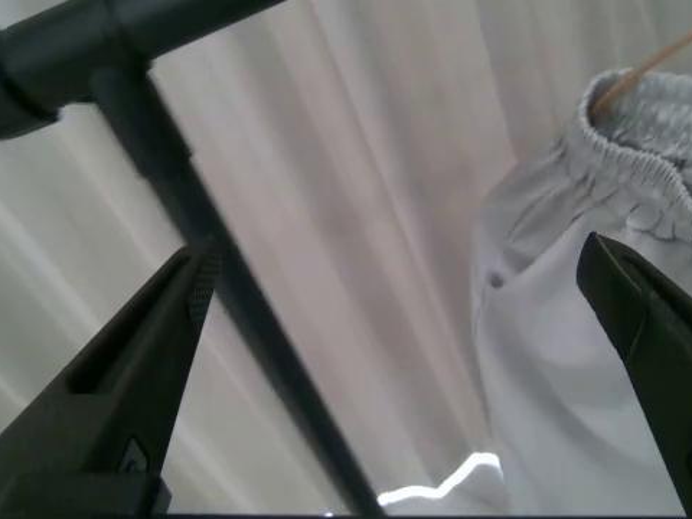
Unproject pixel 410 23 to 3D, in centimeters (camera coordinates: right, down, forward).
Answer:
(9.9, -36.1, 71.1)

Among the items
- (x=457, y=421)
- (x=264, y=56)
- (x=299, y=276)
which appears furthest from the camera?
(x=457, y=421)

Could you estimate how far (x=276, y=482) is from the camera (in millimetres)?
1061

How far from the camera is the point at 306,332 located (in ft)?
3.04

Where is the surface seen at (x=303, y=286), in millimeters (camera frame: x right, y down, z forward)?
(-78, 51, 881)

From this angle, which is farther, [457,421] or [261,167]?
[457,421]

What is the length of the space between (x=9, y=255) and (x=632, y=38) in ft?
3.59

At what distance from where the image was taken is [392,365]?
3.237ft

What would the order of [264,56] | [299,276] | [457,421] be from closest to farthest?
1. [264,56]
2. [299,276]
3. [457,421]

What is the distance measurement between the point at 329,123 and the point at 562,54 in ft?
1.32

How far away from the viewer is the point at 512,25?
2.373ft

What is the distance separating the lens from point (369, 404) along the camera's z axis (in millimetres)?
1029

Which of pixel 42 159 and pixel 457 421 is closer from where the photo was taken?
pixel 42 159

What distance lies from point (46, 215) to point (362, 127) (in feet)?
1.73

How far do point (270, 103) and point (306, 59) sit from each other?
86mm

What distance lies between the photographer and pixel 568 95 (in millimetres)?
783

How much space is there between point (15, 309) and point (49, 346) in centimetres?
8.9

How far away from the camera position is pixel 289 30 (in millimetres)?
694

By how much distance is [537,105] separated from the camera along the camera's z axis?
788mm

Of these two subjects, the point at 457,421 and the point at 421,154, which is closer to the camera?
the point at 421,154

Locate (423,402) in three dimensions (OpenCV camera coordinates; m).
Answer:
(0.175, 0.324, 1.044)

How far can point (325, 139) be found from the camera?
0.77 m

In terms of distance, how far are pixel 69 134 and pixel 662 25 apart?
3.162ft
